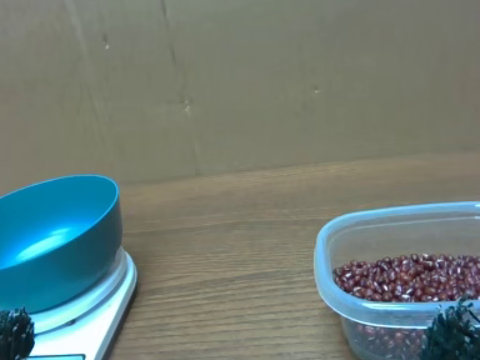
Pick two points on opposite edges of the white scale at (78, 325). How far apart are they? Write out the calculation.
Actual span ≈ 6.9 cm
Edge pixels: (36, 314), (108, 347)
Span in pixels = √((108 - 36)² + (347 - 314)²) = 79 px
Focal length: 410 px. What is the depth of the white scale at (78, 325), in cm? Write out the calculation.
Depth = focal length · actual span / span in pixels = 410 · 6.9 / 79 = 35.8 cm
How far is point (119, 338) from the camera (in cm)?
35.9
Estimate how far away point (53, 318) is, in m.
0.342
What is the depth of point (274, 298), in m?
0.370
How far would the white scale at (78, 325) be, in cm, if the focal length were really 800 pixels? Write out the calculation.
Depth = focal length · actual span / span in pixels = 800 · 6.9 / 79 = 69.9 cm
